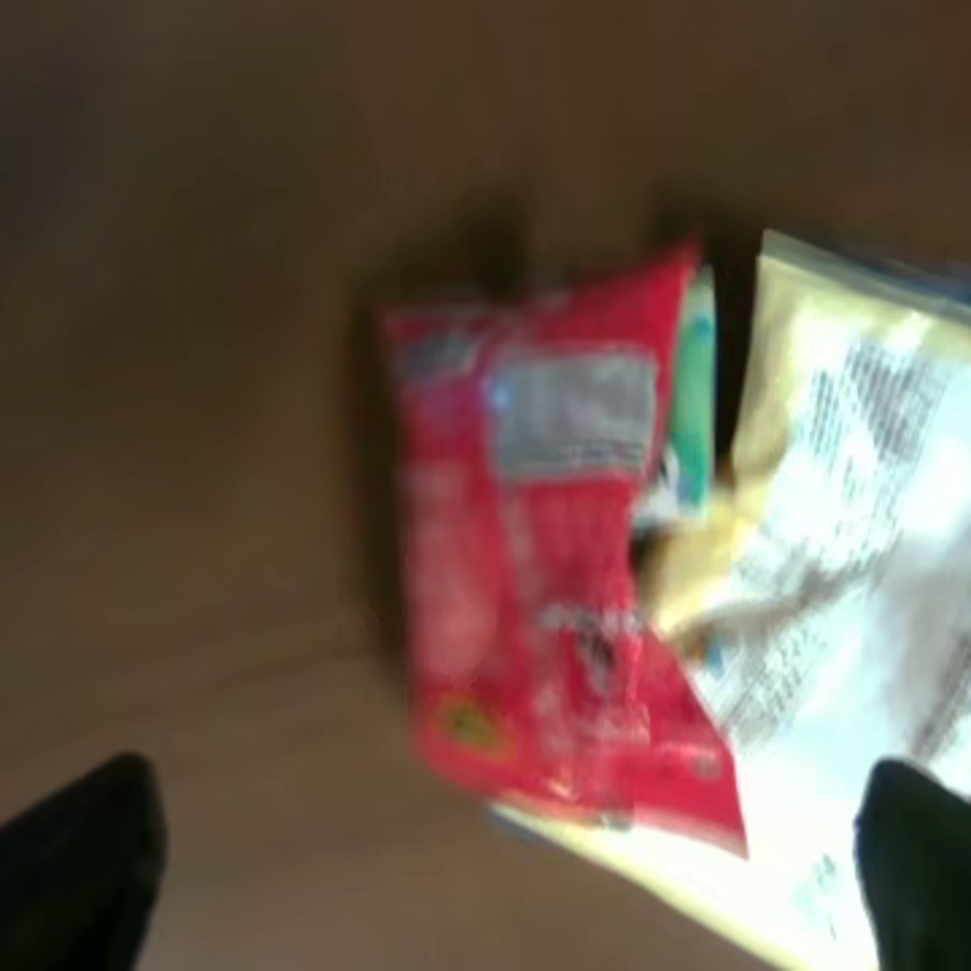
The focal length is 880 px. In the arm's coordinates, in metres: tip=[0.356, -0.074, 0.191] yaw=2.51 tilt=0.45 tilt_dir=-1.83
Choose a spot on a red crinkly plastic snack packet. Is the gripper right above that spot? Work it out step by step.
Red crinkly plastic snack packet: at (559, 718)
Going straight down, the gripper lands at: (592, 624)
Offset right in the image ~ -0.010 m
Offset up in the image ~ -0.027 m
Image right, in the arm's axes = (cos(yaw), sin(yaw)) = (cos(2.51), sin(2.51)) = (-0.807, 0.590)
Image up, in the arm's axes = (-sin(yaw), cos(yaw)) = (-0.590, -0.807)
Move = offset right * image right + offset up * image up = -0.010 * (-0.807, 0.590) + (-0.027) * (-0.590, -0.807) = (0.024, 0.016) m
Target = tip + move = (0.356, -0.074) + (0.024, 0.016) = (0.380, -0.058) m
Length of the move = sqrt(0.024**2 + 0.016**2) = 0.029 m
Lined up (within 0.02 m)? 0.029 >= 0.02, so no
